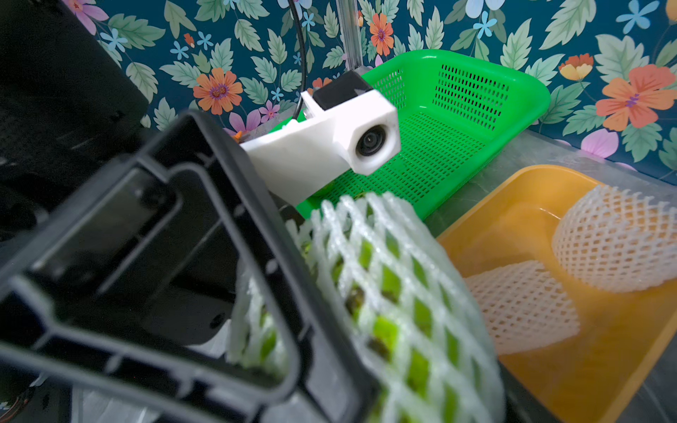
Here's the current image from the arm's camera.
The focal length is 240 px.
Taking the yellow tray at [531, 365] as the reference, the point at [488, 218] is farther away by 6.6cm.
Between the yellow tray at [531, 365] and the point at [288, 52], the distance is 71.4cm.
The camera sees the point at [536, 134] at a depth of 41.6cm.
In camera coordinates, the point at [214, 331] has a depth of 10.0cm.
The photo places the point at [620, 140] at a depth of 34.0cm.
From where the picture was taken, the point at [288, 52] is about 60.3cm away.
